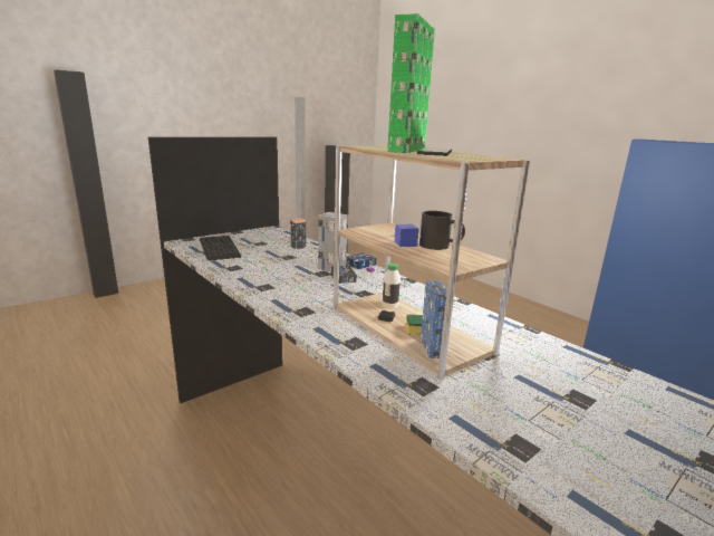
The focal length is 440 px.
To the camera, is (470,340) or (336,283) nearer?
(470,340)

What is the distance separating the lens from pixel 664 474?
2.396 feet

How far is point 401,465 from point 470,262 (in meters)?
1.200

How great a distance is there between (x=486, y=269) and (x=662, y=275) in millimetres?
1052

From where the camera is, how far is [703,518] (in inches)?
25.57

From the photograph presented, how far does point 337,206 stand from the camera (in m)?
1.197

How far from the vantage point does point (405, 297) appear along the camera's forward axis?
1407 mm

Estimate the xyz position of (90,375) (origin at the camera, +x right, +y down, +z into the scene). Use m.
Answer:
(-1.446, 0.585, 2.366)

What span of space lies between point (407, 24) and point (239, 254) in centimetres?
109.5

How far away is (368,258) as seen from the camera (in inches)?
66.21

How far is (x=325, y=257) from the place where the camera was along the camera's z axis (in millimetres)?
1605

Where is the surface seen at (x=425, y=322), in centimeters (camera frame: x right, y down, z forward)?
(16.8, 13.2, 106.5)

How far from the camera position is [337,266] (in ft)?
4.118

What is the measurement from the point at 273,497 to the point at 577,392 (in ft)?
4.032

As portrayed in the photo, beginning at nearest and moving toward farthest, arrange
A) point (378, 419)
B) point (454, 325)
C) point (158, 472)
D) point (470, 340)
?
point (470, 340), point (454, 325), point (158, 472), point (378, 419)

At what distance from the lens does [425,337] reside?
106.4 cm

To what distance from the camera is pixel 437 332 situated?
3.295 ft

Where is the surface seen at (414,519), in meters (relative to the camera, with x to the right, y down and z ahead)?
(0.210, 0.919, 1.589)

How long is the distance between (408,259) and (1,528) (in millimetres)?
1700

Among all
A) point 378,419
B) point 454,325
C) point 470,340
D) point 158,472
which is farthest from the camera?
point 378,419

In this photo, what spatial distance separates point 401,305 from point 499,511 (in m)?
0.954

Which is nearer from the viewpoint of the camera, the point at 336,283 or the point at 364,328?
the point at 364,328
